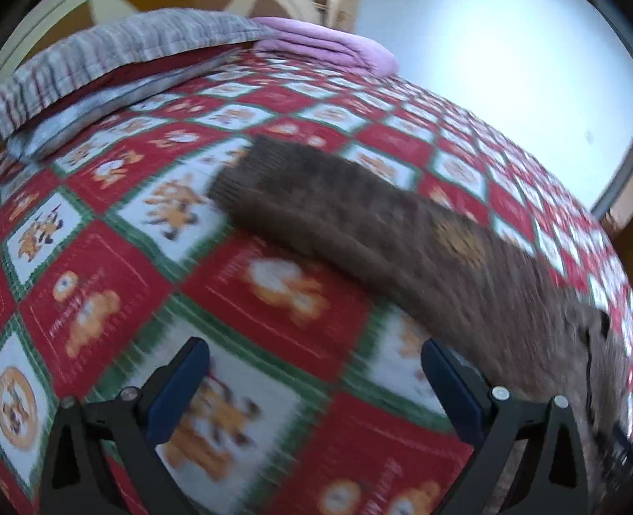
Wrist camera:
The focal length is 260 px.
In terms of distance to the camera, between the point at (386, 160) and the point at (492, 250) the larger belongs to the point at (386, 160).
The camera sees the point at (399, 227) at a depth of 18.8 cm.
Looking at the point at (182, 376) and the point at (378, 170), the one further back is the point at (378, 170).
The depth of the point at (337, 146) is 26.4 cm.
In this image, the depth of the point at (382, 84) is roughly 62.3 cm.
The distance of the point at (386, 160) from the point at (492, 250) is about 15.0 cm.
